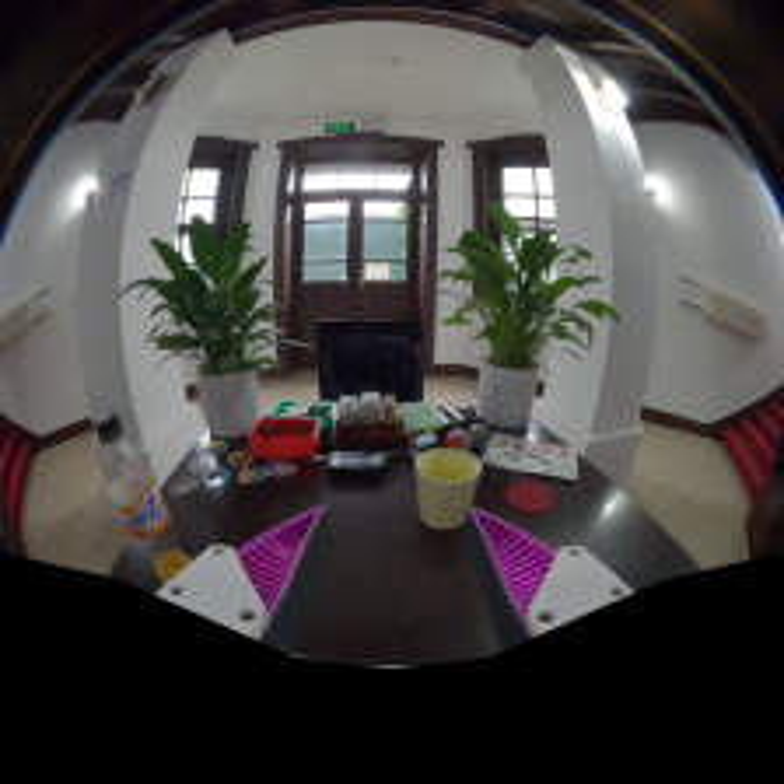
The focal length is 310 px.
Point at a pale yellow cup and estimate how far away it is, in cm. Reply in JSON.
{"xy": [446, 488], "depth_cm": 38.0}
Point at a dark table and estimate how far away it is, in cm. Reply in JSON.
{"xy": [369, 579], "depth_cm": 32.7}
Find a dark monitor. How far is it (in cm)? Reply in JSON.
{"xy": [369, 362], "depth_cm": 114.6}
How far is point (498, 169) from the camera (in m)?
2.94
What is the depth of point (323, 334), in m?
1.23
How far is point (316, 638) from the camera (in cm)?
23.4
